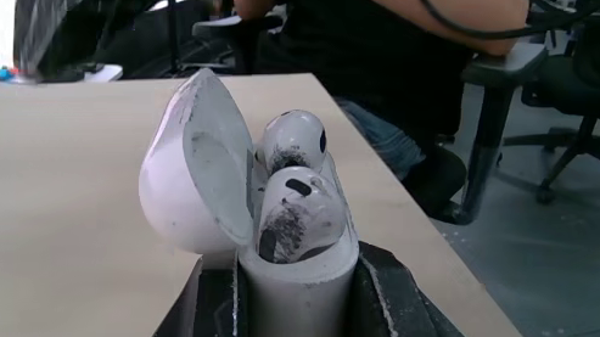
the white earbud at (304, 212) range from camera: 0.07m.
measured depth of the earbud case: 0.07m.
